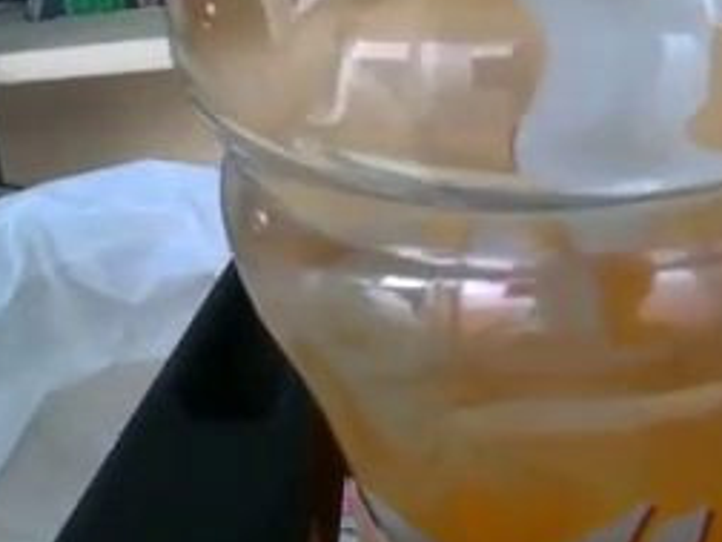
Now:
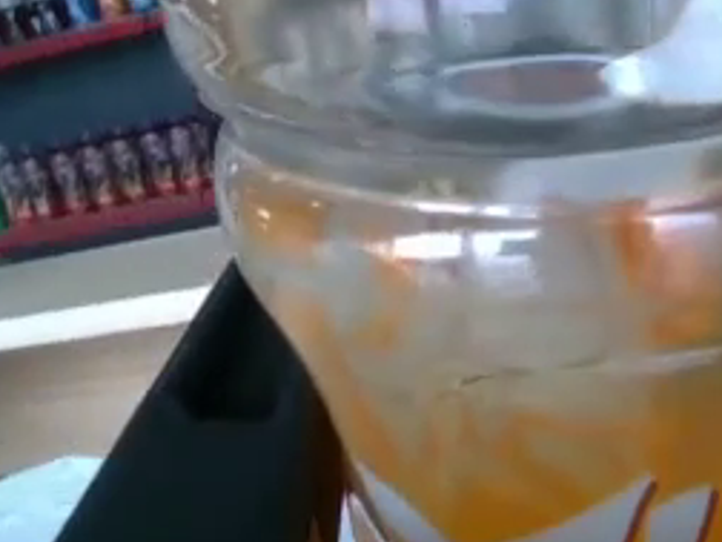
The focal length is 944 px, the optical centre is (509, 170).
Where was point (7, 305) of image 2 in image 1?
[112, 38]
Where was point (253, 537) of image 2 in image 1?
on the gripper
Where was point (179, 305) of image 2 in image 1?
hidden
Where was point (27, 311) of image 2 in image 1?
[129, 41]
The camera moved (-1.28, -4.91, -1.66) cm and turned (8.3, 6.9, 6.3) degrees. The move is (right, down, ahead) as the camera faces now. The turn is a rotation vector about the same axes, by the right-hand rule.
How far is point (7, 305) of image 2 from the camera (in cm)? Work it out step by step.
In image 1: (112, 38)
Lens distortion: small
With the camera's turn undone = (112, 38) rotated by (-8.3, -6.9, -6.3) degrees = (-32, 225)
Disparity in y = 225 - 305 = -80 px
Pixels from centre = 225 - 170 = 55 px
Depth = (focal length * move down - pixels from centre * move ahead) / disparity = (944 * (-4.91) - 55 * (-1.66)) / (-80) = (-4635.04 - (-91.3)) / (-80) = -4543.74 / (-80) = 56.8 cm
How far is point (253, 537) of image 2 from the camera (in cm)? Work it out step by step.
In image 1: it moves with the camera, so can't triangulate
Estimated depth: about 7.0 cm
